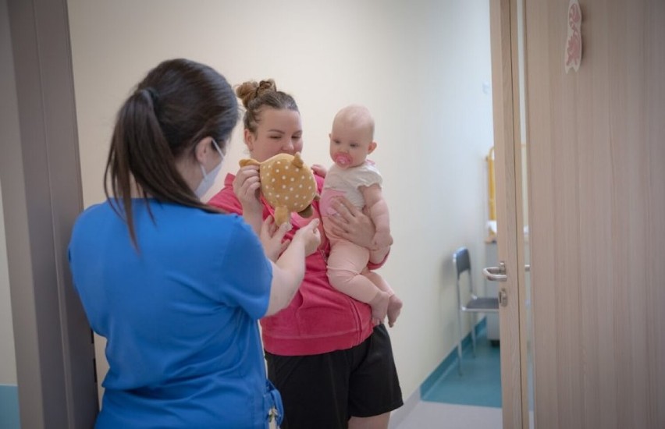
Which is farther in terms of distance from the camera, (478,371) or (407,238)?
(478,371)

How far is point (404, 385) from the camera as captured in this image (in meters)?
3.33

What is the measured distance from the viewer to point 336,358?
157 cm

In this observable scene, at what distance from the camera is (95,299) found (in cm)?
99

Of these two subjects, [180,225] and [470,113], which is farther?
[470,113]

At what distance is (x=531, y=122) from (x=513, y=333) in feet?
2.32

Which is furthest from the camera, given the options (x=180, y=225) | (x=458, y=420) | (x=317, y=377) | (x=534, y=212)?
(x=458, y=420)

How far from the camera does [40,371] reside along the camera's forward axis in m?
1.08

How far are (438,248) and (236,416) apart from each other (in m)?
3.13

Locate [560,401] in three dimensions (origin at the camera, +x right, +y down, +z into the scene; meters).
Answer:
(0.67, 0.55, 1.83)

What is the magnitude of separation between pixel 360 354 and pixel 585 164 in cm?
77

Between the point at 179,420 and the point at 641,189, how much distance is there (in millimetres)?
1076

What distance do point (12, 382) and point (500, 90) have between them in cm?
165

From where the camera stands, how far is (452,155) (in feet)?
14.3

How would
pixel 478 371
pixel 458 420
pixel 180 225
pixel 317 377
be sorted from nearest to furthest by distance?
1. pixel 180 225
2. pixel 317 377
3. pixel 458 420
4. pixel 478 371

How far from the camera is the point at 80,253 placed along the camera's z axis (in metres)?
0.99

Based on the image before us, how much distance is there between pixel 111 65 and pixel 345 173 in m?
0.63

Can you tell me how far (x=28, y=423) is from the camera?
110cm

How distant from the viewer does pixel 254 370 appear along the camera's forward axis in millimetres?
1115

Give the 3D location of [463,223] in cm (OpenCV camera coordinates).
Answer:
(100, 7, 473)

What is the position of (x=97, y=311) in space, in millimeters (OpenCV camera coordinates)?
(-381, 158, 1001)

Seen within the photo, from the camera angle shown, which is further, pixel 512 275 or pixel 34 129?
pixel 512 275

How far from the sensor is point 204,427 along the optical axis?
103 centimetres
